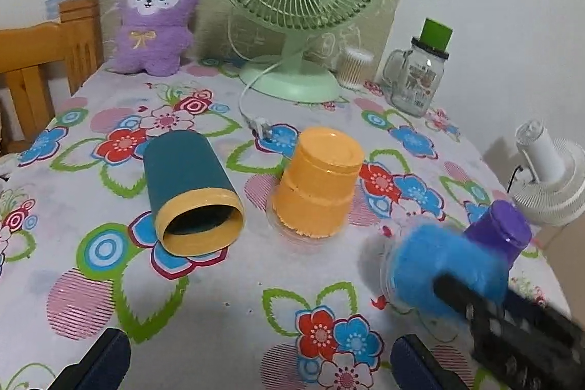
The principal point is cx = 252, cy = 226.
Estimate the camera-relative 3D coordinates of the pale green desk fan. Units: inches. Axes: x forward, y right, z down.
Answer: 12.9, 1.9, -11.3
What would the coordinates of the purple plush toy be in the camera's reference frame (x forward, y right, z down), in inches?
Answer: 15.2, -6.3, -13.9
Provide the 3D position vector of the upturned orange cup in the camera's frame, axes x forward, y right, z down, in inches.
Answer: 9.2, 1.8, -1.5
